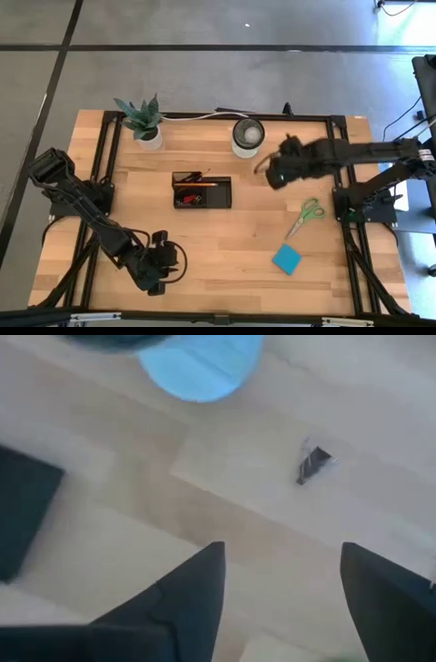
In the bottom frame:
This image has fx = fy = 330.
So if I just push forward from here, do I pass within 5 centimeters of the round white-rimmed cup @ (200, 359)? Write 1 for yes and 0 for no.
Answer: 0
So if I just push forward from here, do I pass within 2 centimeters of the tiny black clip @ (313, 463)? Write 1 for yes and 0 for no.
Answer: 0
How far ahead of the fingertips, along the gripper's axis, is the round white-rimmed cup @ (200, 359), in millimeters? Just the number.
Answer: 219
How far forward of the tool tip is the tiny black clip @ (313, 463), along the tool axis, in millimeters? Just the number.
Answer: 197
